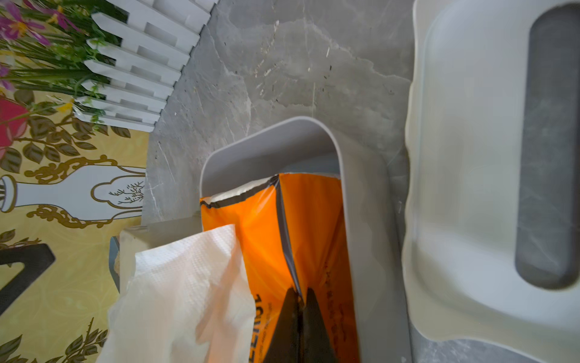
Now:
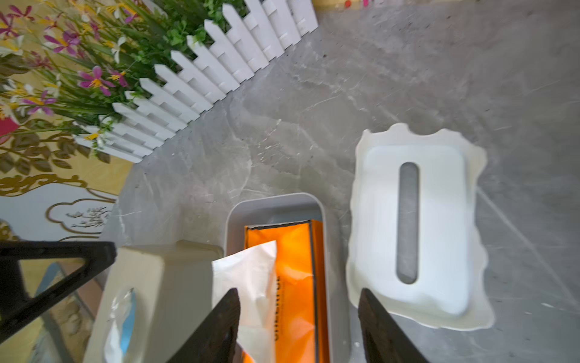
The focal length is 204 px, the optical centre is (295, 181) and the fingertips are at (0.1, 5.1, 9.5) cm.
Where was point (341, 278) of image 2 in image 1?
[394, 273]
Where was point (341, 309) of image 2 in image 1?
[397, 332]
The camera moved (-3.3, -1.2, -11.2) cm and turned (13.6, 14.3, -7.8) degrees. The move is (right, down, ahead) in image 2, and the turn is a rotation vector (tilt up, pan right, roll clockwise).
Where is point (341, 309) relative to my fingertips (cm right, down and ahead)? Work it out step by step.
In image 1: (397, 332)
Lens distortion: small
Without the rotation = (397, 332) rotated by (-13.6, -14.3, 7.8) degrees = (329, 417)
Parallax in y = 417 - 309 = 108 px
Pixels from centre = 417 - 181 = 236 px
Depth = (focal length * move down - pixels from centre * move ahead) / parallax = (204 * (-1.2) - 236 * (-11.2)) / 108 = (-244.8 - (-2643.2)) / 108 = 2398.4 / 108 = 22.2 cm
Right of the camera ≈ 5.0 cm
Down from the camera ≈ 12.9 cm
Offset = (right, down, depth) - fingertips = (5.0, 12.9, 22.2) - (0.1, 5.1, 9.5) = (4.9, 7.8, 12.7) cm
Would closing now pinch that exact spot? no
